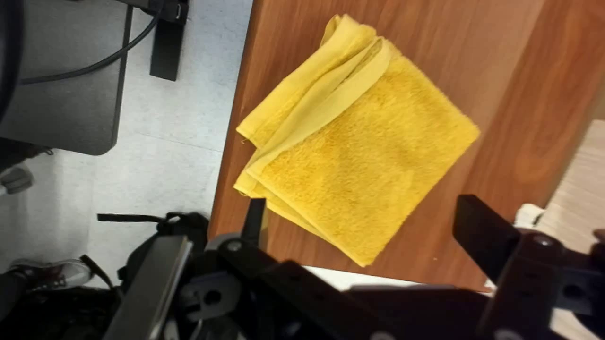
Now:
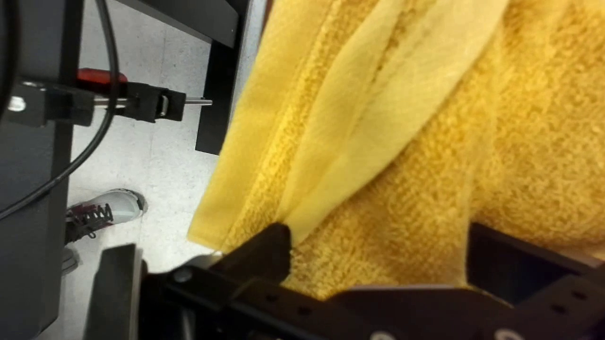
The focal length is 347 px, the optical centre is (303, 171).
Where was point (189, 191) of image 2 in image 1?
[143, 114]
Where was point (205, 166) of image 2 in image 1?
[159, 91]
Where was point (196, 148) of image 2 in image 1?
[151, 73]
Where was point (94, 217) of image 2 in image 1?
hidden
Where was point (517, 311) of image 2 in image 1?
on the gripper
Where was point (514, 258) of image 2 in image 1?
on the gripper
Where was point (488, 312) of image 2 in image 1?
on the gripper
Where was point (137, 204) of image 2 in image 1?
hidden
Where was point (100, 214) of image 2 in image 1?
hidden
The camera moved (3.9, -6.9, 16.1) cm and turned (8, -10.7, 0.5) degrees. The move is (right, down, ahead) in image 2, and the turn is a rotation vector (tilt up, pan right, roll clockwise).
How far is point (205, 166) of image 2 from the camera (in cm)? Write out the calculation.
In image 1: (159, 91)
Lens distortion: small
With the camera's turn undone = (159, 91) rotated by (-8, 10.7, -0.5) degrees = (232, 145)
Disparity in x = 232 - 205 = 27 px
Pixels from centre = 232 - 303 = -71 px
Depth = (focal length · move right - pixels from centre · move ahead) / disparity = (347 · 3.9 - (-71) · 16.1) / 27 = (1353.3 - (-1143.1)) / 27 = 2496.4 / 27 = 92.5 cm
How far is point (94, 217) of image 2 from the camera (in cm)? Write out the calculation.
In image 1: hidden, so can't triangulate
Depth by eye ≈ 90.0 cm
